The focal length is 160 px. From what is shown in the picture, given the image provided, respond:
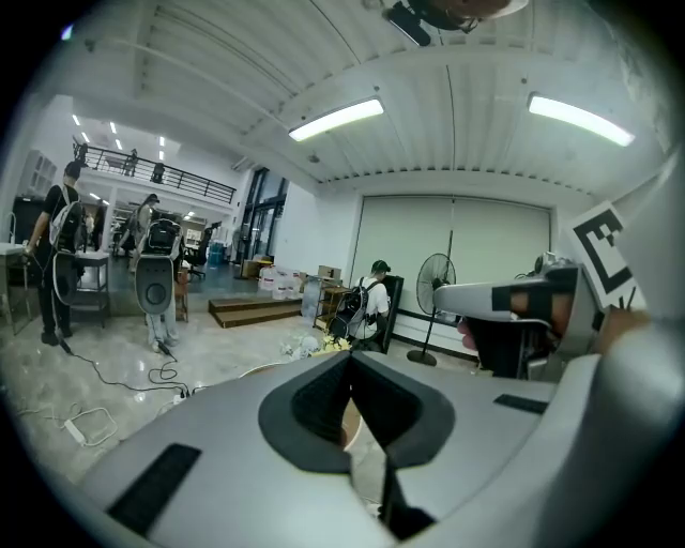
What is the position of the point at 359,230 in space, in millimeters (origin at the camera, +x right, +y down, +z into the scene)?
(298, -850, 3210)

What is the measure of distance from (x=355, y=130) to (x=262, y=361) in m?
2.928

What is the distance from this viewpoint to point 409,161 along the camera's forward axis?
2135 mm

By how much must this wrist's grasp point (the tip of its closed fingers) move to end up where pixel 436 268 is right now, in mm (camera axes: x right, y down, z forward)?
(1158, -107, 1783)

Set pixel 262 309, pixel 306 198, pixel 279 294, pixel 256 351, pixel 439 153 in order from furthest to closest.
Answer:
pixel 306 198, pixel 279 294, pixel 262 309, pixel 439 153, pixel 256 351

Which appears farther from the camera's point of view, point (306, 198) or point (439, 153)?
point (306, 198)

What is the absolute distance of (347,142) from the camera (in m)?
1.992

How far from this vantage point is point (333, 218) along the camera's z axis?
10.869ft

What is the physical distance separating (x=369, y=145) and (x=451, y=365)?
3294 mm

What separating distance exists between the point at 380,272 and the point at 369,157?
75.02 inches

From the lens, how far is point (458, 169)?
197.5 centimetres

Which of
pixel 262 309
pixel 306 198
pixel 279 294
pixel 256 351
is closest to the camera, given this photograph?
pixel 256 351

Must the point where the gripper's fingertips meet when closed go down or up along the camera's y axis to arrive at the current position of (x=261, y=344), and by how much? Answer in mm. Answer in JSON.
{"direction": "down", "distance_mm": 790}

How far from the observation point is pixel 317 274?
11.256ft

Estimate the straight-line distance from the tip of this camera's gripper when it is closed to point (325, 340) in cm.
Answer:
56.9

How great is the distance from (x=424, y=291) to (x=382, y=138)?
2146 millimetres

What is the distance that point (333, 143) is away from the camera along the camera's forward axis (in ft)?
6.756

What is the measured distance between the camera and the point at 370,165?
2477 millimetres

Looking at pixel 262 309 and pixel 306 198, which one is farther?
pixel 306 198

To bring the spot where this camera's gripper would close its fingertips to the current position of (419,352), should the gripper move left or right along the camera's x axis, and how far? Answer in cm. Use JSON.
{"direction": "right", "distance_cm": 105.3}

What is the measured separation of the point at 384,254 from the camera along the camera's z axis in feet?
9.550

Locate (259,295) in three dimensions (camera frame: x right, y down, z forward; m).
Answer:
(-1.584, 0.442, 2.795)

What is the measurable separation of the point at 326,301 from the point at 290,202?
3.040 m

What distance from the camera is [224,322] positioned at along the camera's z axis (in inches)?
69.01

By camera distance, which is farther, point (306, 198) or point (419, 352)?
point (306, 198)

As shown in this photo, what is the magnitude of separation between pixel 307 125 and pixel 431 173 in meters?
2.025

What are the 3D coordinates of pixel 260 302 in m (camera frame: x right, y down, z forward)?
(-1.433, 0.515, 2.556)
